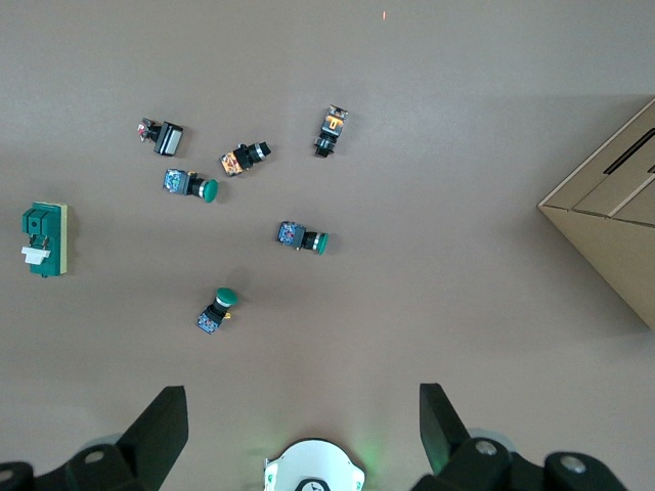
**Looking at this photo, what's the depth of point (19, 82)?
Options: 0.23 m | 0.32 m | 0.45 m | 0.63 m**
0.63 m

**How far into the scene is point (532, 340), counting from the camera?
Options: 0.33 m | 0.70 m**
0.70 m

**Is point (0, 338) less than 1 m from the camera?
Options: No | Yes**
Yes

